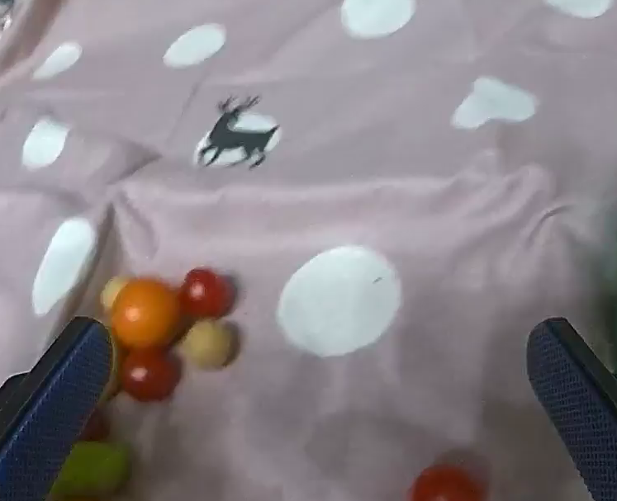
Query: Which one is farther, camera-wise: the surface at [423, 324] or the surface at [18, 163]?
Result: The surface at [18, 163]
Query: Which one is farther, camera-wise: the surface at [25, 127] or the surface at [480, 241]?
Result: The surface at [25, 127]
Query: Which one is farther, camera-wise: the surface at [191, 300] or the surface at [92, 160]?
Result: The surface at [92, 160]
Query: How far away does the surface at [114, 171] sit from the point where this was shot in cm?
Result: 36 cm
